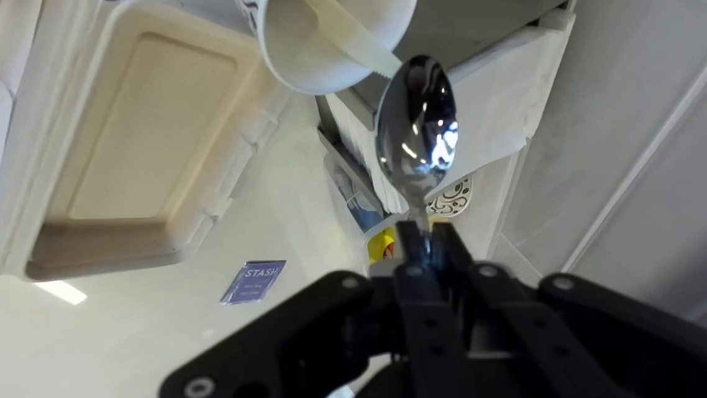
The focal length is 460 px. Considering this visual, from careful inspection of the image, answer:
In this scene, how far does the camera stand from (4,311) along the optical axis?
15.15 inches

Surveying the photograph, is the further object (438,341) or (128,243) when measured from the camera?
(128,243)

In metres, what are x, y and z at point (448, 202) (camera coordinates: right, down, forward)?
(0.104, 0.004, 0.506)

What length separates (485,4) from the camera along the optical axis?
0.324 m

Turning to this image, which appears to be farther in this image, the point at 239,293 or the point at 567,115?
the point at 239,293

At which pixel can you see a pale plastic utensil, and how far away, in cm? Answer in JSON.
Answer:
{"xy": [354, 40], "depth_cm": 25.0}

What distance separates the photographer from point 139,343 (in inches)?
21.42

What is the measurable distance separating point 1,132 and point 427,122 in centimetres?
24.6

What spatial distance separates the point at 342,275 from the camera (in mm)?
121

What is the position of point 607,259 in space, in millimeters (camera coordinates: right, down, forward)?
(265, 63, 483)

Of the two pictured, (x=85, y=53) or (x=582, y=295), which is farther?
(x=85, y=53)

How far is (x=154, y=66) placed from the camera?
11.74 inches

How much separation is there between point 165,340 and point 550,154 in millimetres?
504

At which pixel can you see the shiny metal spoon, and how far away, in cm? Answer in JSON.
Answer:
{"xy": [415, 127], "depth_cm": 18.0}

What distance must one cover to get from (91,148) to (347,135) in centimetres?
20.4

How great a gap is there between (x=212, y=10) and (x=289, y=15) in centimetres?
6.5

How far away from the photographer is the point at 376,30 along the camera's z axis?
25.0 centimetres

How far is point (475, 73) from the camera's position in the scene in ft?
0.954

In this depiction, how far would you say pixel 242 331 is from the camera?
100 millimetres
